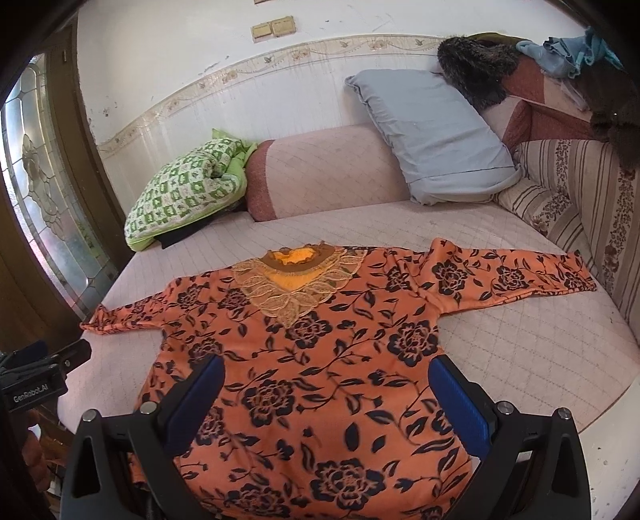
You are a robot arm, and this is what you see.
- the surface at (325, 137) camera range: 67 centimetres.
- depth to the surface at (453, 387): 8 centimetres.
- measured distance the surface at (502, 366) to the surface at (180, 219): 81 centimetres.
- farther from camera (the surface at (180, 219) vs the surface at (393, 121)): The surface at (180, 219).
- sensor-to-surface at (502, 366) distance: 25 centimetres.
